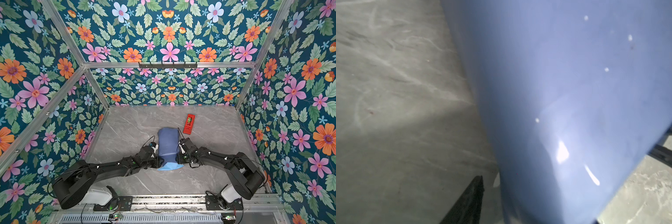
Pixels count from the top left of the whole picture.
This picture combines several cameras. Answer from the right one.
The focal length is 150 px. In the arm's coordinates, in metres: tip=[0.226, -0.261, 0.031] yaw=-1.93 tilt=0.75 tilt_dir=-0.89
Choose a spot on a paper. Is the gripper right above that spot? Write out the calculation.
Paper: at (579, 81)
Where the gripper would land: (506, 175)
Error right in the picture ≈ -0.003 m
Error up in the picture ≈ 0.049 m
Picture right, in the arm's axes = (cos(yaw), sin(yaw)) = (cos(-1.93), sin(-1.93)) = (-0.352, -0.936)
Picture up, in the arm's axes = (-sin(yaw), cos(yaw)) = (0.936, -0.352)
Move = error right · picture right + error up · picture up = -0.003 · (-0.352, -0.936) + 0.049 · (0.936, -0.352) = (0.047, -0.014) m
Goal = tip + move = (0.226, -0.261) + (0.047, -0.014) = (0.273, -0.275) m
Length of the move = √(0.047² + (-0.014)²) = 0.049 m
Lined up (within 0.02 m)? 0.049 ≥ 0.02, so no
